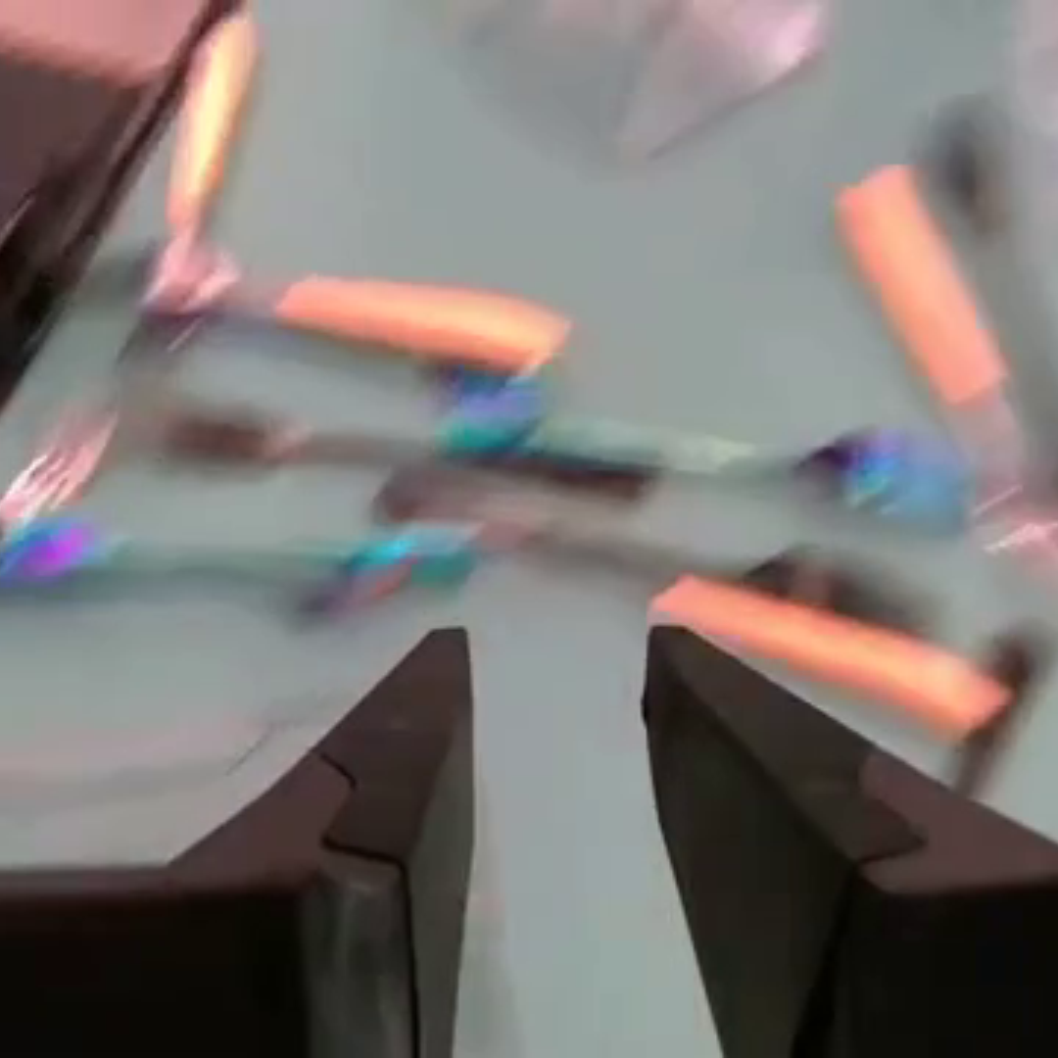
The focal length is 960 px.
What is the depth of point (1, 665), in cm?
33.8
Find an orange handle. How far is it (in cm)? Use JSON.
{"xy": [918, 677], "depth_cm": 32.7}
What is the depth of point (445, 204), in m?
0.428
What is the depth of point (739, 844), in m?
0.077
